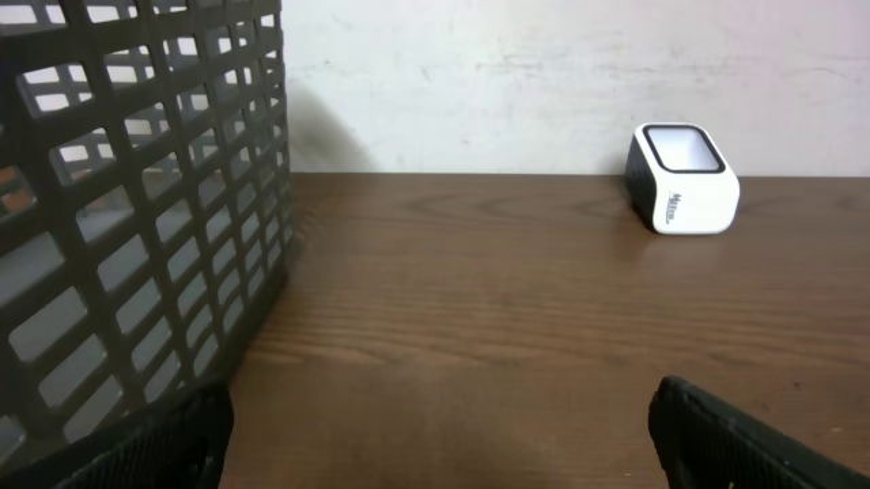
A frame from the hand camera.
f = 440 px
**Question:** If we only count the gripper's forward direction, how far is the white barcode scanner at (681, 178) from the fingertips in mm?
**Answer:** 362

**Question:** So is the white barcode scanner at (681, 178) left of the fingers, or right of them?
**Answer:** right

